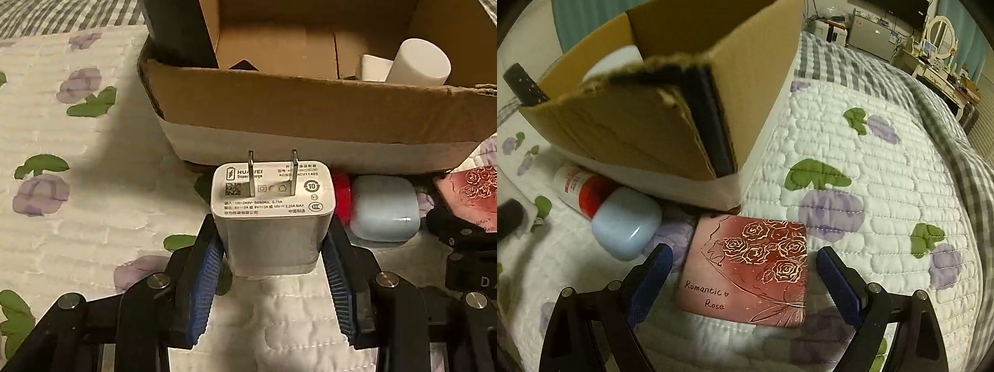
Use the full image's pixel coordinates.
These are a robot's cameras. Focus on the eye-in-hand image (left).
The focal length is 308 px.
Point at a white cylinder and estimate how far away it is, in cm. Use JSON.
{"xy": [420, 61], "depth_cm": 14.9}
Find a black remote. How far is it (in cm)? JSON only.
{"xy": [172, 19], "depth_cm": 11.5}
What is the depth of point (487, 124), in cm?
15.2
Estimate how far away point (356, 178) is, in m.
0.201
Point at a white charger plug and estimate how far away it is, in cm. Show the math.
Position in the image: (272, 218)
Opposite edges: (212, 214), (331, 216)
Size in the image = √((331 - 212)² + (216 - 214)²) = 119 px
True size ≈ 3.8 cm
Distance = focal length · true size / size in the image = 308 · 3.8 / 119 = 9.8 cm
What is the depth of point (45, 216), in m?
0.162
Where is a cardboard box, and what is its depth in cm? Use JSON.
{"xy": [332, 113], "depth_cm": 14.7}
